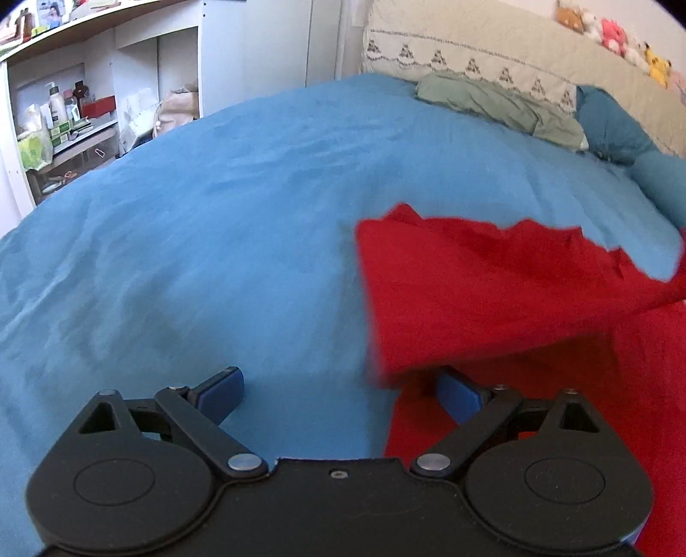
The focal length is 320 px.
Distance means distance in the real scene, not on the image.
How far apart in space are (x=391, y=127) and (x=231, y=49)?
55.0cm

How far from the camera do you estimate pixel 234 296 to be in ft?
0.587

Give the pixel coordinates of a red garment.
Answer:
[492,291]

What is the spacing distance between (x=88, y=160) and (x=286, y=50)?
75.5cm

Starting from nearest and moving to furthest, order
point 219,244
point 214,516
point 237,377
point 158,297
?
point 214,516
point 237,377
point 158,297
point 219,244

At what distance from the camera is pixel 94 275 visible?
17.2cm

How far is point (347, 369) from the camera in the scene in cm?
15.6

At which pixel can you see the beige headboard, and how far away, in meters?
[492, 56], 0.953 meters

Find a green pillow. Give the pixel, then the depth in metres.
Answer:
(497, 102), 0.816 metres

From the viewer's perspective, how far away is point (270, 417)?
13.3 centimetres

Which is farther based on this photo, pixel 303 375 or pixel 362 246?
pixel 362 246

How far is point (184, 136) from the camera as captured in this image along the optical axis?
0.346m

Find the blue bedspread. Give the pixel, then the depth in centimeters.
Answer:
(214, 239), 21.3 centimeters

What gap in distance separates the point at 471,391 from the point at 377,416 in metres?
0.052

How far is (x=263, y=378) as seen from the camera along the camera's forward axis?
5.73 inches

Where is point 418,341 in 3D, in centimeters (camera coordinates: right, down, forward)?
(3.5, 2.0, 13.9)

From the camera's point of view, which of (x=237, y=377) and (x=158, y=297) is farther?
(x=158, y=297)

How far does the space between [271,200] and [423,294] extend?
160mm

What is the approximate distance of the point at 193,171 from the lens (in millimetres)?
282

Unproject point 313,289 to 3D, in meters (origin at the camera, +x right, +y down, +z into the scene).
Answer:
(-0.016, -0.005, 0.191)

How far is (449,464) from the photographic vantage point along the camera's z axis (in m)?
0.059
